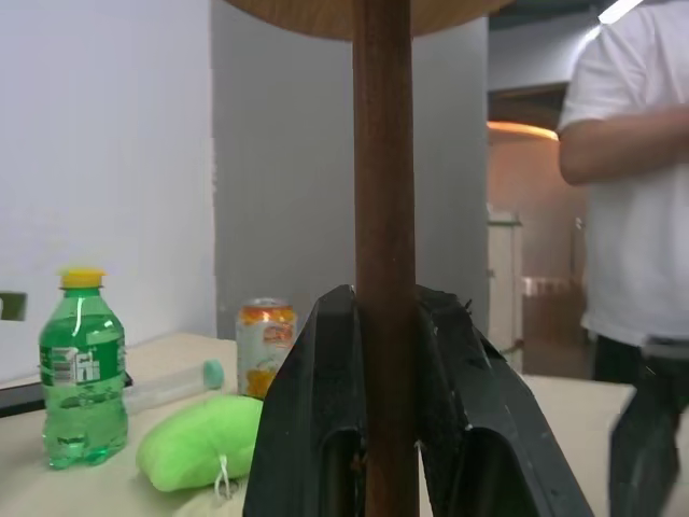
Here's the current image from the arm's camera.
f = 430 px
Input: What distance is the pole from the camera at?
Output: The z-distance from the camera to the pole is 8.2 cm.
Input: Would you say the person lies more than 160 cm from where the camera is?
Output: No.
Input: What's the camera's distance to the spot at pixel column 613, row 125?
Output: Looking through the camera, the spot at pixel column 613, row 125 is about 66.5 cm away.
